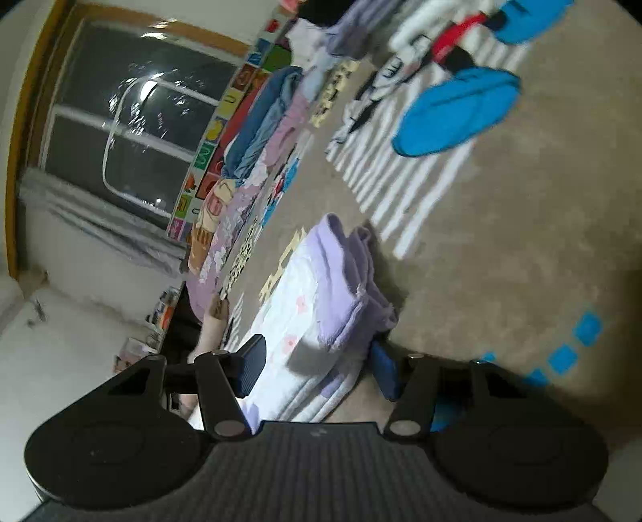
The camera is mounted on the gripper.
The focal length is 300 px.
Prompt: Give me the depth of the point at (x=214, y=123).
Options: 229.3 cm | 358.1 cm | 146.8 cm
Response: 146.8 cm

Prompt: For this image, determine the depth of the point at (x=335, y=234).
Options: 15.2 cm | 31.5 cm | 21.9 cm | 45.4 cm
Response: 15.2 cm

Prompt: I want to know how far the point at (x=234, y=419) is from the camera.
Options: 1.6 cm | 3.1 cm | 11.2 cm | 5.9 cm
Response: 5.9 cm

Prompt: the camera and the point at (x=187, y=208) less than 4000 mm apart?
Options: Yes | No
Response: Yes

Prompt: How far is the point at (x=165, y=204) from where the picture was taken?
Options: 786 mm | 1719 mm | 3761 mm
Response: 1719 mm

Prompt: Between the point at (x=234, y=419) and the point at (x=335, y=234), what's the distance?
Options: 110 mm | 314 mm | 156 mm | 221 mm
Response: 110 mm

